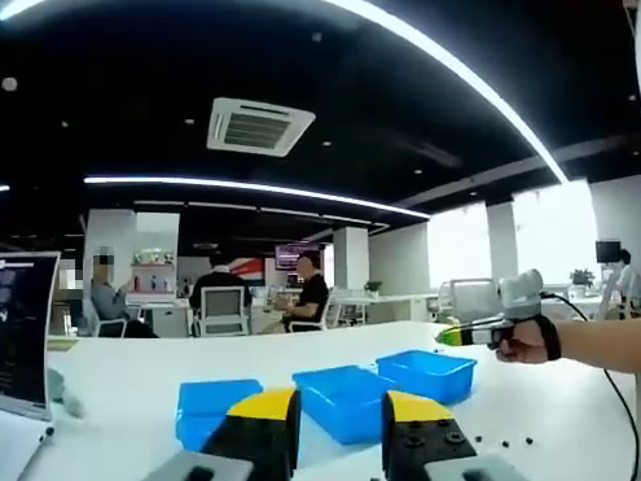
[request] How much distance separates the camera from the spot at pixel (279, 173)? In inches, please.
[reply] Approx. 150.1 in.
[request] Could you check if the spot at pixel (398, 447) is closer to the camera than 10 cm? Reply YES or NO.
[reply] YES.
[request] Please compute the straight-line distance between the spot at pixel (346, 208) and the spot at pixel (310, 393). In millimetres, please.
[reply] Approx. 4845 mm.
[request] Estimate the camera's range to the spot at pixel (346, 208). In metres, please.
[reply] Approx. 5.091 m.
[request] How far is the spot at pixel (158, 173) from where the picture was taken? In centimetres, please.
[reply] Approx. 333.1 cm.
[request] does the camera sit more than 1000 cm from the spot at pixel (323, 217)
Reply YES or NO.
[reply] NO.
